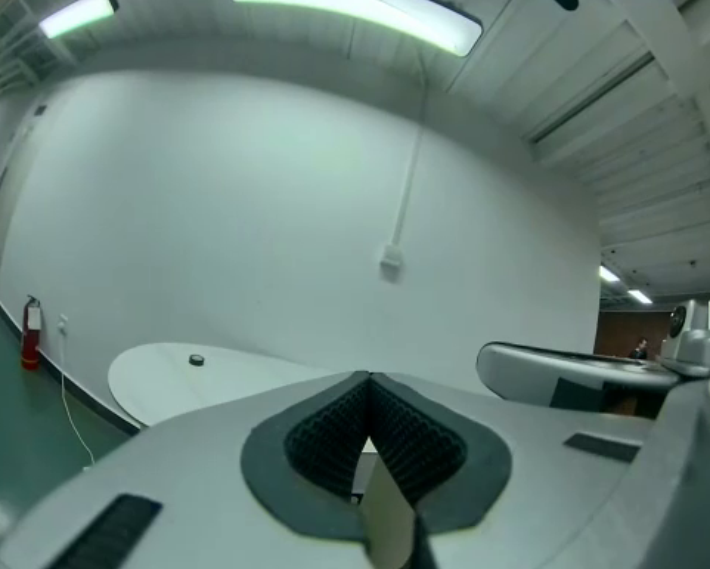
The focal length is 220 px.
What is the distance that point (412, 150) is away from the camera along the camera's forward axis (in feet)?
3.666

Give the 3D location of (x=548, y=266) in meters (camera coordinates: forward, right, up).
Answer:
(1.258, 1.359, 0.100)

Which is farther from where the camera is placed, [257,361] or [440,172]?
[440,172]

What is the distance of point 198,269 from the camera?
3.079ft

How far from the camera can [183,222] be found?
928 mm

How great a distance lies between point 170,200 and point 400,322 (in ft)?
4.357

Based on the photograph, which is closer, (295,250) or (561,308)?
(295,250)

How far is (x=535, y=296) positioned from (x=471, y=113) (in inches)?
53.67

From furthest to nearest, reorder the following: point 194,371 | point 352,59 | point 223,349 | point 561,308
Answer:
point 561,308
point 352,59
point 223,349
point 194,371

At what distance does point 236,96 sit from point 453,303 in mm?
1721

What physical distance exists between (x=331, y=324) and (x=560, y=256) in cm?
170.0

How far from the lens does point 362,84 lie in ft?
3.557

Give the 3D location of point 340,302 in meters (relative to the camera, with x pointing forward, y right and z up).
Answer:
(1.036, -0.069, -0.083)

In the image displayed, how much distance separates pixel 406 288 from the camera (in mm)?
1086

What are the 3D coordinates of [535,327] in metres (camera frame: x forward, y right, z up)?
(1.222, 1.184, -0.308)

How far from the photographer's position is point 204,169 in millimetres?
944

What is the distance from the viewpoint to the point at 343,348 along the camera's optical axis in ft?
3.389

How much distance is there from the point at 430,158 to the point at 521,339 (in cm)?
125.8

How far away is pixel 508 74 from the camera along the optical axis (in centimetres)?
86.5

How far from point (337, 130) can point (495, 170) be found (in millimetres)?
1052

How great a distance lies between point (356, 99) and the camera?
107.5cm

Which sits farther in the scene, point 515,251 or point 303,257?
point 515,251

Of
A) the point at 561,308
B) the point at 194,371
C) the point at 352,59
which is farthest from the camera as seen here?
the point at 561,308
